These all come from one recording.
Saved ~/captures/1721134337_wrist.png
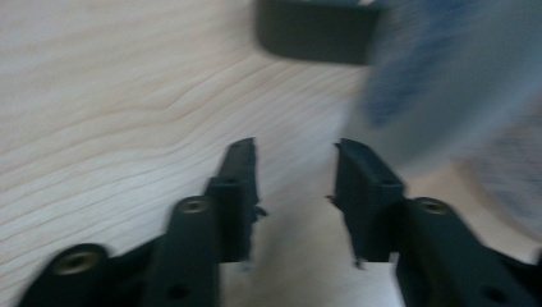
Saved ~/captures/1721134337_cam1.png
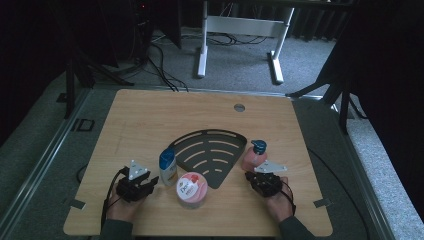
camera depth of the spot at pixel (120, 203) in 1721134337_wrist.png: 130 millimetres
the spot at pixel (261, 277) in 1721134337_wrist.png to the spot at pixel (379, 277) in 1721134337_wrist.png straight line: 49 millimetres
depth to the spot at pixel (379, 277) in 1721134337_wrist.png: 114 millimetres
